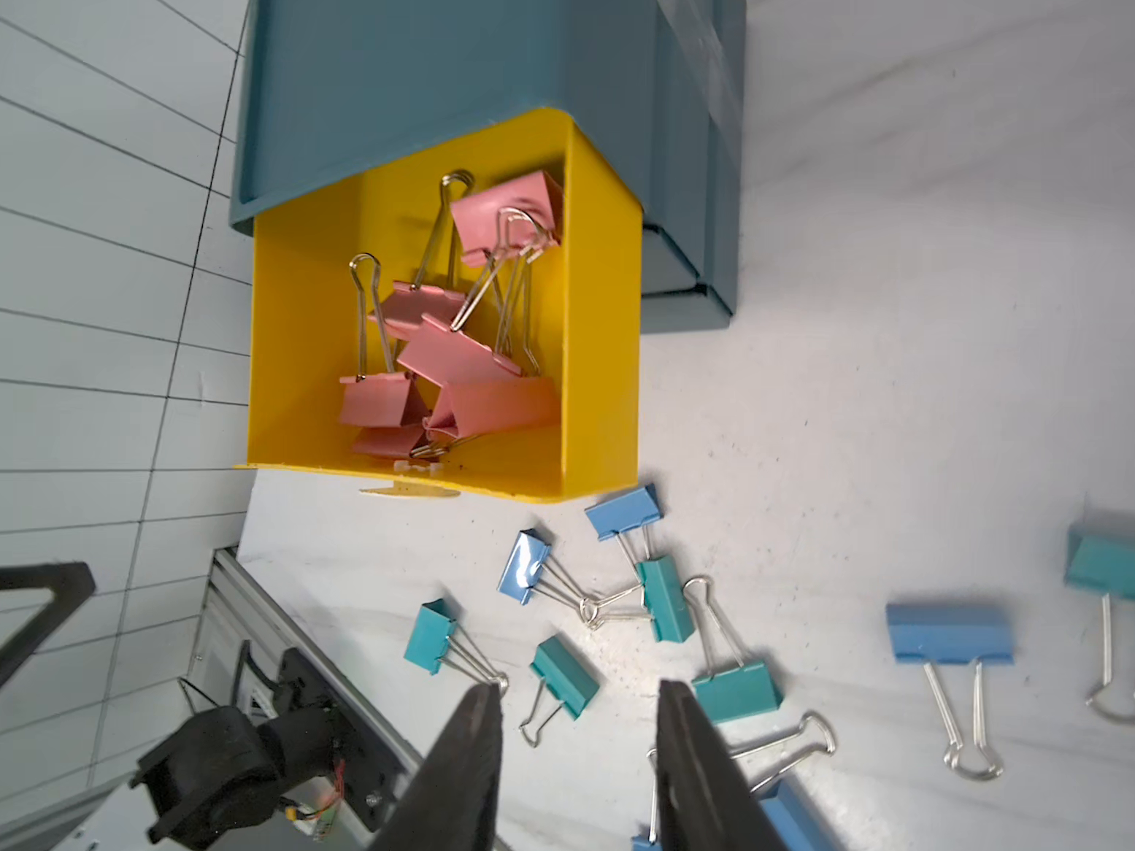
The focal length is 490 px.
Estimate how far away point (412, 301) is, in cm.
23.4
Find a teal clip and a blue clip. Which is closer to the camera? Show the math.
Teal clip: at (736, 692), depth ≈ 29.9 cm
Blue clip: at (935, 635), depth ≈ 25.1 cm
Comparison: 25.1 < 29.9
Answer: blue clip
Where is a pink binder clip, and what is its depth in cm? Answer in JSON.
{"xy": [531, 194], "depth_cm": 20.1}
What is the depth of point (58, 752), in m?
0.57
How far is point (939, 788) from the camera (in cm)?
25.6
